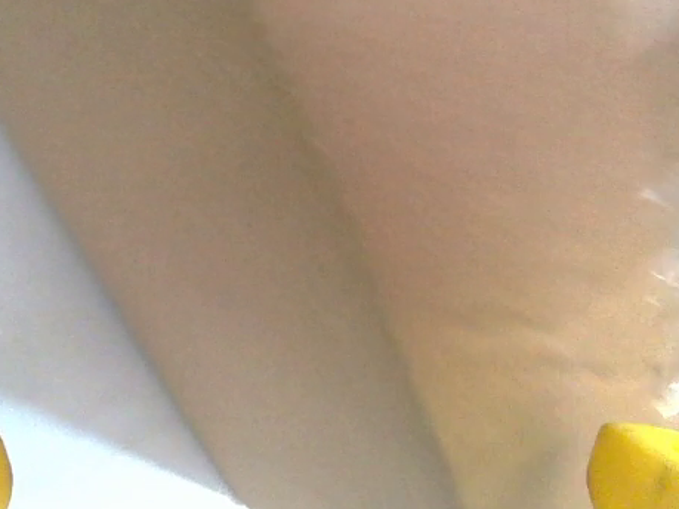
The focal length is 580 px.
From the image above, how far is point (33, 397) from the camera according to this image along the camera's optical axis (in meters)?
0.210

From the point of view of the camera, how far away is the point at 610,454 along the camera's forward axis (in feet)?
0.307

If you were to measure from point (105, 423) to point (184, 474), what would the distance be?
43 mm

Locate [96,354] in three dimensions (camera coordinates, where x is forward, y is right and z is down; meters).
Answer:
(0.225, -0.097, 0.040)

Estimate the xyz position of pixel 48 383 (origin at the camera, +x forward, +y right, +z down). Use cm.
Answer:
(21.4, -11.1, 5.0)

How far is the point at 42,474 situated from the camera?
212mm

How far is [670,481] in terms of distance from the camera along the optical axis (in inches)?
3.15

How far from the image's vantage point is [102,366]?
8.91 inches

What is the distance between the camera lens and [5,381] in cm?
20.4

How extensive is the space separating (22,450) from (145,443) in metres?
0.048

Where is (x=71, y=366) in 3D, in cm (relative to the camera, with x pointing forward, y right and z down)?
(21.9, -10.4, 4.4)

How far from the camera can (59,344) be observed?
0.216 metres

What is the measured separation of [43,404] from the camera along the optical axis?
0.213 meters

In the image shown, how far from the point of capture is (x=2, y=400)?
20.4cm

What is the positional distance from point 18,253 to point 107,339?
0.048 meters
